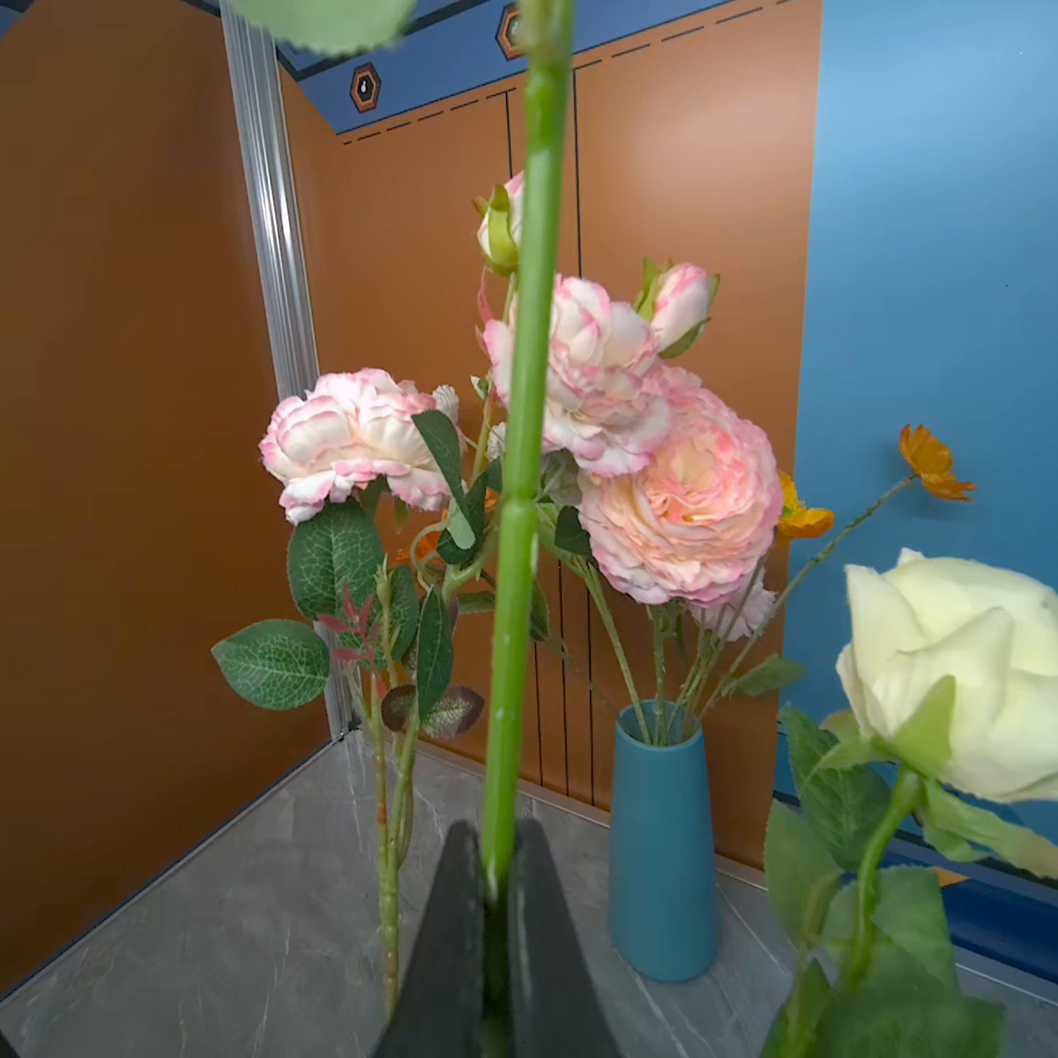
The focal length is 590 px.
Question: Ignore everything else; how wide is the vase in inches?
Answer: 3.4 in

Question: Estimate the camera's range to the vase. (Unit: inches)
Answer: 19.9 in

Question: Q: distance between the bright green stem seen at (906, 791) and the vase seen at (666, 927) in inches?
Answer: 16.6 in

Question: Give me the range from the camera to the bright green stem seen at (906, 791). (Unit: inches)
Answer: 6.8 in

